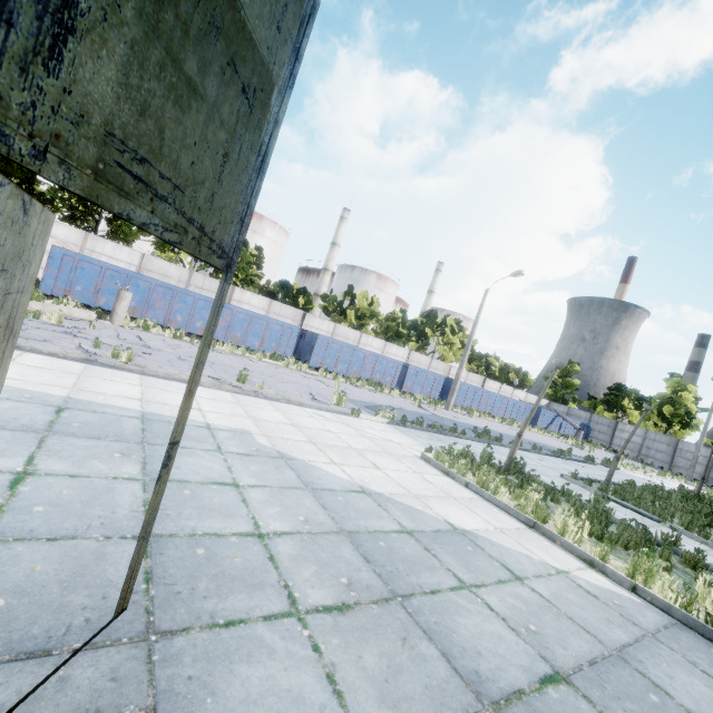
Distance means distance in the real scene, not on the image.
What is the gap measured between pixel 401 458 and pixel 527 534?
292cm

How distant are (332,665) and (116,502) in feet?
7.71

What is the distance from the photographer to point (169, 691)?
6.16 ft

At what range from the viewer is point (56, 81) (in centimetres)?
94

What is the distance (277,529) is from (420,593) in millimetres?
1525

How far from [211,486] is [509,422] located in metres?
30.4

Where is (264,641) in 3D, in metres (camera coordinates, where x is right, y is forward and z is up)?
(-0.61, 2.35, -1.88)

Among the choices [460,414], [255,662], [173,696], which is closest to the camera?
[173,696]

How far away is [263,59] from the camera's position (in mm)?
1733

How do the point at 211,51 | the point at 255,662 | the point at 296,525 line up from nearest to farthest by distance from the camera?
the point at 211,51, the point at 255,662, the point at 296,525

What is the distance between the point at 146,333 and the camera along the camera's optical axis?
14750mm

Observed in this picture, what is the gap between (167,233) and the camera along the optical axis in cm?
149

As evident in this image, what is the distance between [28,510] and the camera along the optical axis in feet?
9.26

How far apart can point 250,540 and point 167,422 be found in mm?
3114

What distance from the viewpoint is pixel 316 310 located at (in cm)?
6309

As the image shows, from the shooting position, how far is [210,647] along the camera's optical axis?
2186 mm

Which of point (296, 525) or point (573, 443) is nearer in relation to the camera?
point (296, 525)

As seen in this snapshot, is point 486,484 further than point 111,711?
Yes

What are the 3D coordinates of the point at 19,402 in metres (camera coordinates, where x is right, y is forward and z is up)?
(-4.41, 4.66, -0.60)

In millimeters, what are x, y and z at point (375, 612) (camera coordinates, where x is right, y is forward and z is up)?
(162, 2955, -2119)

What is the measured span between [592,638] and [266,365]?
15216 mm

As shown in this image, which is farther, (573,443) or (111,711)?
(573,443)

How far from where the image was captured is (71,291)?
51.1 feet
